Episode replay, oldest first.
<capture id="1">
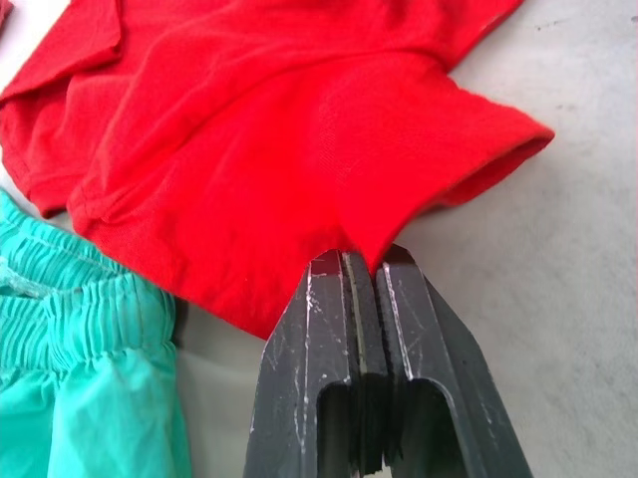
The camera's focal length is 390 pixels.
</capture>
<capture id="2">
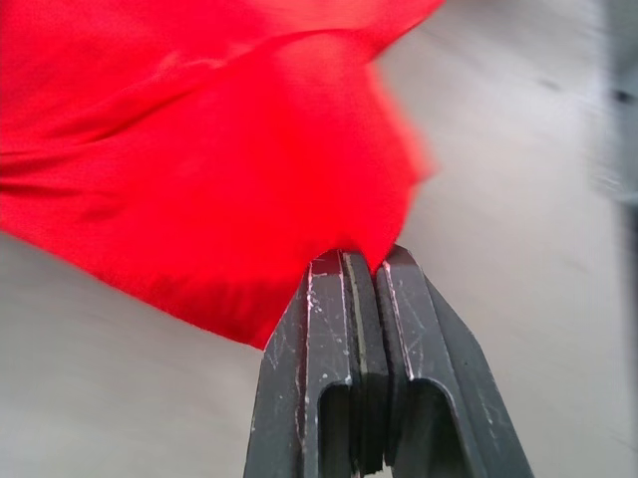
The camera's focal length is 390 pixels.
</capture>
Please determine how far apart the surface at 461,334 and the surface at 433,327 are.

Around 0.005 meters

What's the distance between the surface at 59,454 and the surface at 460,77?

Around 0.232 meters

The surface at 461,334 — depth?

Around 0.063 meters

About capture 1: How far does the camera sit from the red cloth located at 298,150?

Around 0.125 meters

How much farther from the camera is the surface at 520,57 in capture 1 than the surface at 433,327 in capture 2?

0.066 meters

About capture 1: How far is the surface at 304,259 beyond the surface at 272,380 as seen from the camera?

Around 0.050 meters

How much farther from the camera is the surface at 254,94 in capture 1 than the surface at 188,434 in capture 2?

0.037 meters

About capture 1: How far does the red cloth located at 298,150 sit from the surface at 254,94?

Around 0.031 meters

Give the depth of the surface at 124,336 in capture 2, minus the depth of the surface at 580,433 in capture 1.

0.021 meters

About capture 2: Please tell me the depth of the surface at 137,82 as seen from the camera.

Around 0.132 meters

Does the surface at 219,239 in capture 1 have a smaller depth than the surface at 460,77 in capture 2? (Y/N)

Y

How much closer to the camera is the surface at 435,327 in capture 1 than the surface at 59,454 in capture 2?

0.031 meters

